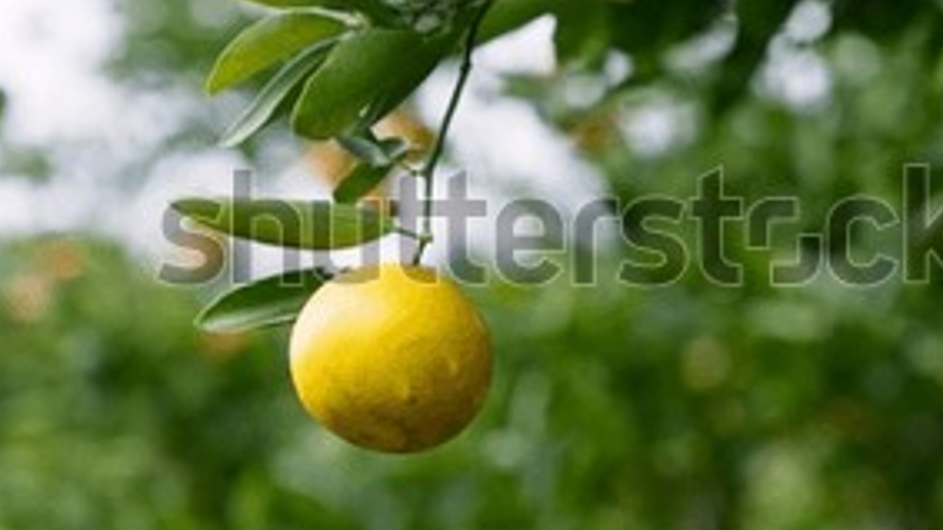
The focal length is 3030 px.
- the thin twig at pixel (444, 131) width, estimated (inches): 0.1
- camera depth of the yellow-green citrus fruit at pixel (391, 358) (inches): 35.0
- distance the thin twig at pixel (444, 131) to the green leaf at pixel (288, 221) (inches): 2.1
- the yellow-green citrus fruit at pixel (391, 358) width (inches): 2.4
